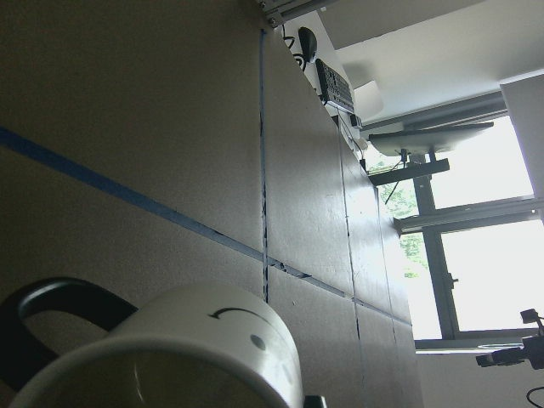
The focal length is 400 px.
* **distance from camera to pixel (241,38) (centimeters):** 50.4
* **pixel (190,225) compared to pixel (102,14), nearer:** pixel (102,14)
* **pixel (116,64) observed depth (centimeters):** 28.8
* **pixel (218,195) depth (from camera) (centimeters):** 38.6
